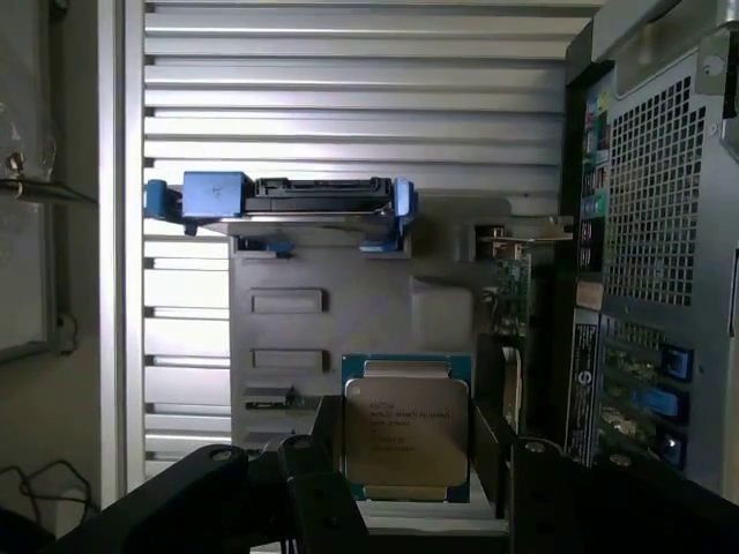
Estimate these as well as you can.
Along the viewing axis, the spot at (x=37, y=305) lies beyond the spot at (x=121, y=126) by 746 mm.
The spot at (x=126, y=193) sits 362 mm from the camera.
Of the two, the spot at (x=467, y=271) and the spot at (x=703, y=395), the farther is the spot at (x=467, y=271).
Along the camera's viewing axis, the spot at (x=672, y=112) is 225 mm out.
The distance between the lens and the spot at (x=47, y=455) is 1238 mm.
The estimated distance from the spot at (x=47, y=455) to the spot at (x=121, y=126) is 1262 mm.
